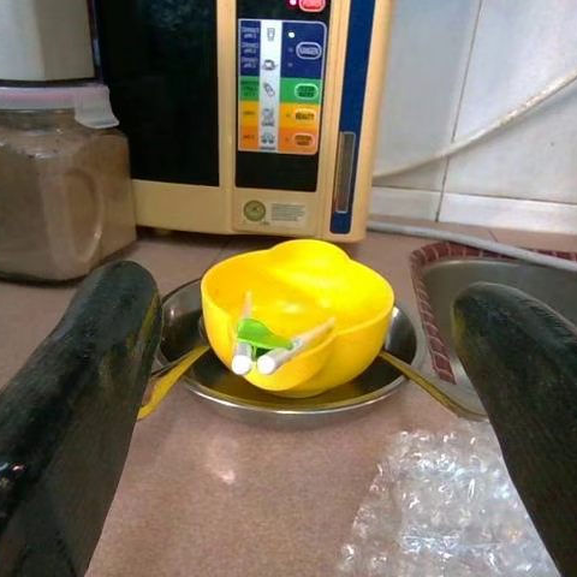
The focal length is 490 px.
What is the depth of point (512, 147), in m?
0.53
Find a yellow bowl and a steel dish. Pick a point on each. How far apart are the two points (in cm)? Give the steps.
Yellow bowl: pixel (296, 313), depth ≈ 30.8 cm
Steel dish: pixel (192, 374), depth ≈ 24.6 cm
Difference in the image plane ≈ 6.1 cm
Depth difference = 30.8 - 24.6 = 6.2 cm
Total distance = √(difference in the image plane² + depth difference²) = √(6.1² + 6.2²) = 8.7 cm
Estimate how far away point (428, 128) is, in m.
0.53
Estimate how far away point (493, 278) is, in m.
0.50
